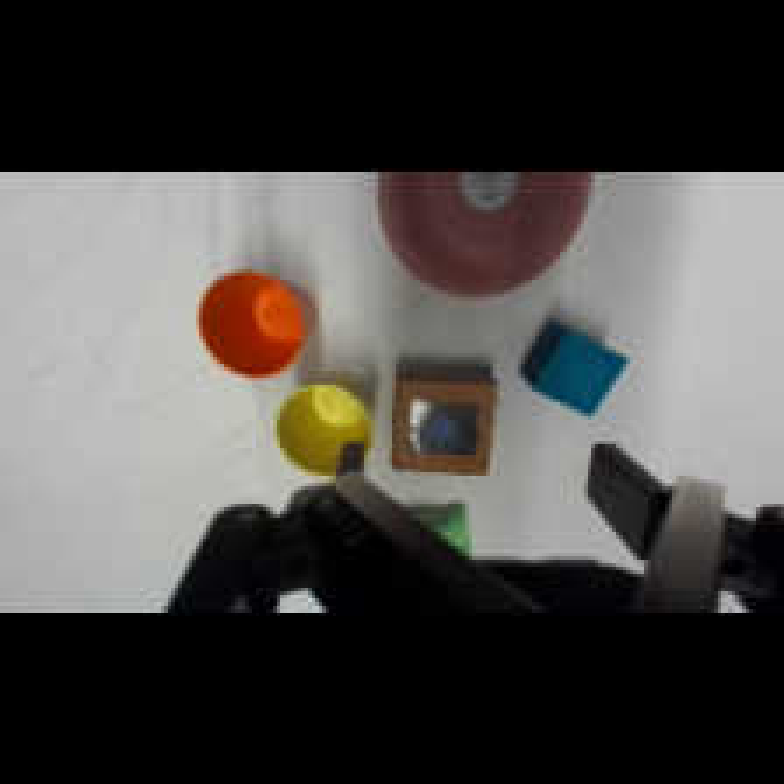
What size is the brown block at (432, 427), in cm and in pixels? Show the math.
Actual size ≈ 8.6 cm
Endpoints: (393, 427), (491, 427)
Size in pixels = 491 - 393 = 98 px
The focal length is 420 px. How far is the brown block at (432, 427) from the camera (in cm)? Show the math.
Depth = focal length × actual size / size in pixels = 420 × 8.6 / 98 = 36.9 cm
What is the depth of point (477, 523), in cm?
44.6
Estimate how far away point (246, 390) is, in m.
0.411
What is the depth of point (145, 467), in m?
0.440
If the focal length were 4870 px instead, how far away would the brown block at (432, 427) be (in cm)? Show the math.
Depth = focal length × actual size / size in pixels = 4870 × 8.6 / 98 = 427.4 cm
